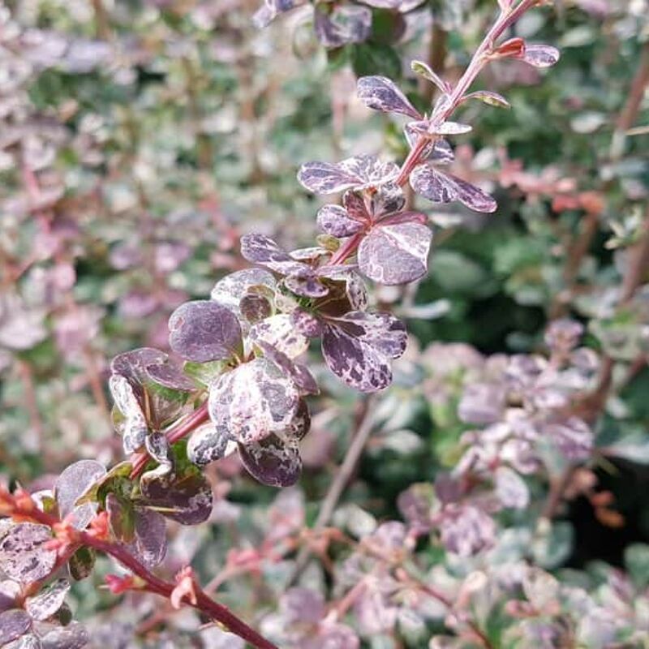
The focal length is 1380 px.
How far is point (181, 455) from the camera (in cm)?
30.0
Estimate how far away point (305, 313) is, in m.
0.28
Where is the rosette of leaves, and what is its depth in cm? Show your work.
Pixel: (247, 376)
Edges: (233, 273), (267, 483)
Apparent size = √((267 − 233)² + (483 − 273)²) = 213 px
True size ≈ 4.4 cm
Distance from the camera = focal length × true size / apparent size = 1380 × 4.4 / 213 = 28.5 cm
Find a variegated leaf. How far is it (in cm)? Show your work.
Pixel: (363, 348)
Edges: (323, 353), (406, 342)
Apparent size = √((406 − 323)² + (353 − 342)²) = 84 px
True size ≈ 1.7 cm
Distance from the camera = focal length × true size / apparent size = 1380 × 1.7 / 84 = 27.9 cm
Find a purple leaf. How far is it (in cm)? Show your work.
Pixel: (346, 174)
Edges: (298, 179), (398, 169)
Apparent size = √((398 − 298)² + (179 − 169)²) = 100 px
True size ≈ 2.1 cm
Distance from the camera = focal length × true size / apparent size = 1380 × 2.1 / 100 = 29.0 cm
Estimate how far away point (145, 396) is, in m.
0.29
